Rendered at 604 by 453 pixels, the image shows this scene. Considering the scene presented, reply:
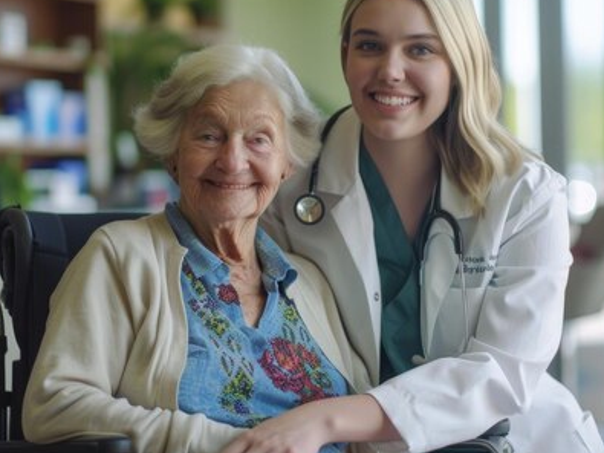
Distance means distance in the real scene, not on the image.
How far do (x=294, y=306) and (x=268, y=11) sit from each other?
5902 mm

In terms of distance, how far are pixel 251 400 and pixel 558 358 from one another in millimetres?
3808

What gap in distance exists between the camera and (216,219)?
204 centimetres

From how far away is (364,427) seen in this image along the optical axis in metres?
1.92

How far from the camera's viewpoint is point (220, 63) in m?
2.05

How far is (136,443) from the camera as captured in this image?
1.80 meters

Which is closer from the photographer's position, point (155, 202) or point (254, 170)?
point (254, 170)

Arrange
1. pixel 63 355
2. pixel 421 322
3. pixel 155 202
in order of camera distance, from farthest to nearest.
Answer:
pixel 155 202, pixel 421 322, pixel 63 355

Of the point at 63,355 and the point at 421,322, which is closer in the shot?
the point at 63,355

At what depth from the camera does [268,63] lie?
2.10 m

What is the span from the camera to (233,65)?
6.73 ft

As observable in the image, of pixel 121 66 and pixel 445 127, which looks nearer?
pixel 445 127

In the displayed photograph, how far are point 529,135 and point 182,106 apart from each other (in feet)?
13.6

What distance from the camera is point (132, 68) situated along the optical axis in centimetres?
701

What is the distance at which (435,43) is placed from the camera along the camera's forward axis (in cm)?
212

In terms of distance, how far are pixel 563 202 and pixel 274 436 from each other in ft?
2.33

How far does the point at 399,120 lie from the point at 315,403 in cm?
55

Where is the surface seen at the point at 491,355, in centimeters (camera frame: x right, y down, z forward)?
(32, 22, 205)

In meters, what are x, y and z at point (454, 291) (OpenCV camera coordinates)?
(0.27, 0.12, 2.14)

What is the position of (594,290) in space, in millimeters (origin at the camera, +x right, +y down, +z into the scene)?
(1037, 225, 4287)

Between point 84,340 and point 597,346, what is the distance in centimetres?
420

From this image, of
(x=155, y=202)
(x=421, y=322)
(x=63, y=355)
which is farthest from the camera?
(x=155, y=202)

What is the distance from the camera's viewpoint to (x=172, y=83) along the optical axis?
208 cm
